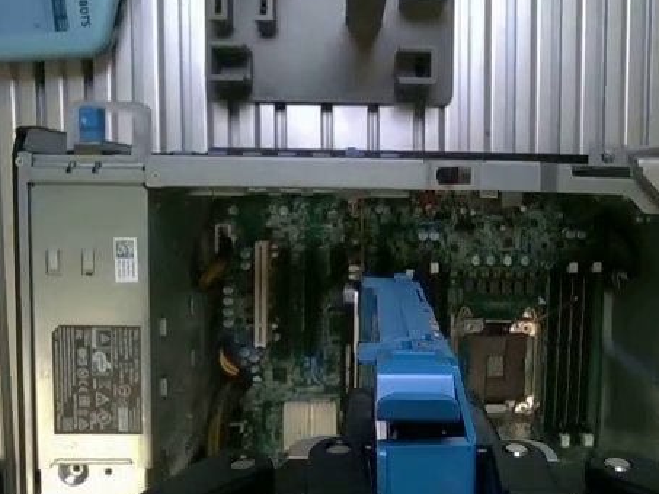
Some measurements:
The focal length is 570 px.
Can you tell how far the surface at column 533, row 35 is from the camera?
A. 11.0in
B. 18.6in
B. 18.6in
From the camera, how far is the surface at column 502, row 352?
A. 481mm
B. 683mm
A. 481mm
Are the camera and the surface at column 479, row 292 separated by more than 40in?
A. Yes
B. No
B. No
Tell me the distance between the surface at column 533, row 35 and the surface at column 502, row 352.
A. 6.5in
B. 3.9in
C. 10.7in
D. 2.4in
C. 10.7in
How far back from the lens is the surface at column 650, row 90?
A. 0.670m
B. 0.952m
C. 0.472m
C. 0.472m
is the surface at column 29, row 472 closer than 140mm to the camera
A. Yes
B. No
B. No
